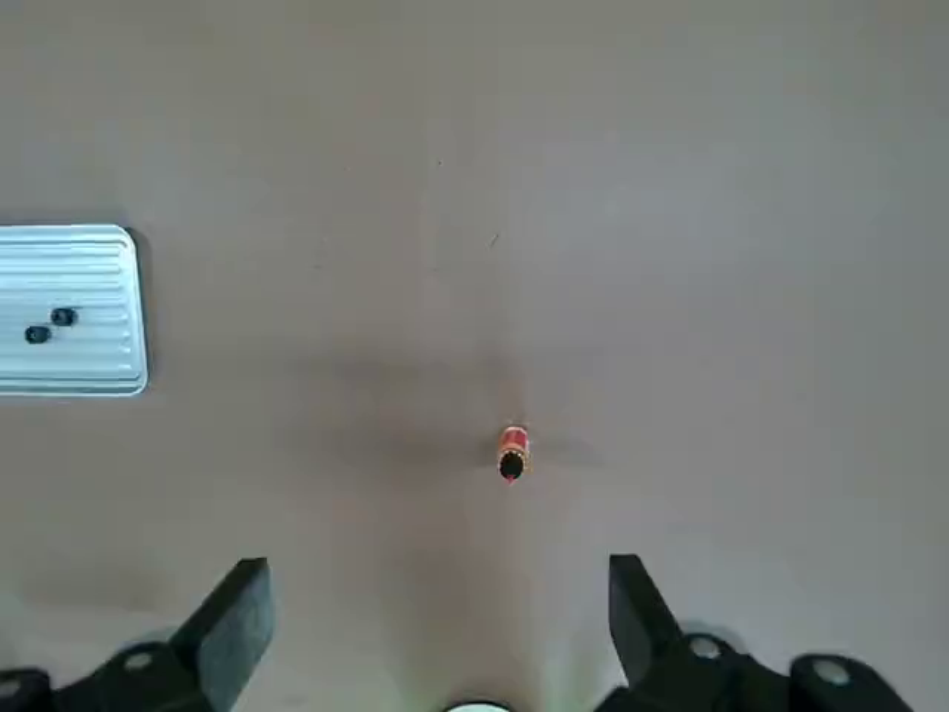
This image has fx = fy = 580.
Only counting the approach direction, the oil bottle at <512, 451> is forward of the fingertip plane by 40.6 cm.
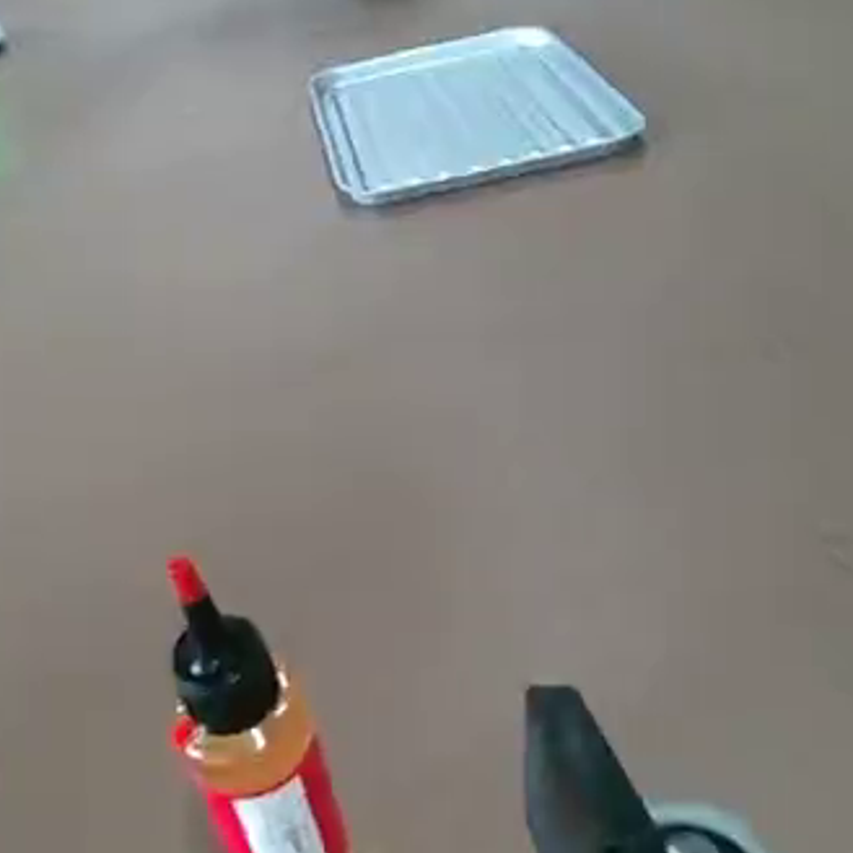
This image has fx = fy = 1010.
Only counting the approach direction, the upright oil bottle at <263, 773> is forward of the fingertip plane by 6.7 cm.
